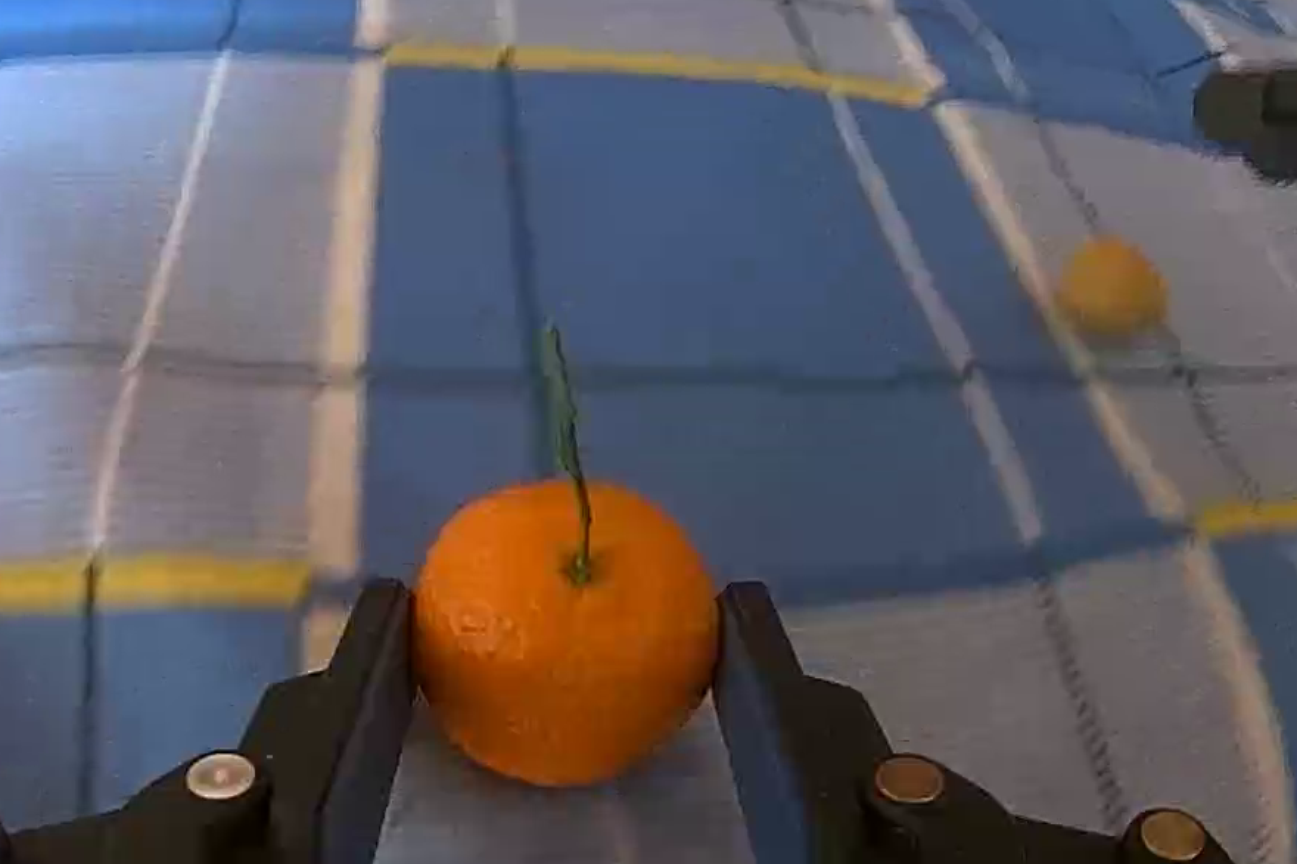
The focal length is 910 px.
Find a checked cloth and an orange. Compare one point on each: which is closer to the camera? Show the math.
Checked cloth: pixel (718, 226), depth ≈ 20.9 cm
Orange: pixel (568, 634), depth ≈ 10.2 cm
Depths: 10.2 < 20.9
Closer: orange
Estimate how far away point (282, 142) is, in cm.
20.8
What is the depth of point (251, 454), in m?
0.155
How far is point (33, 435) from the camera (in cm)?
14.8
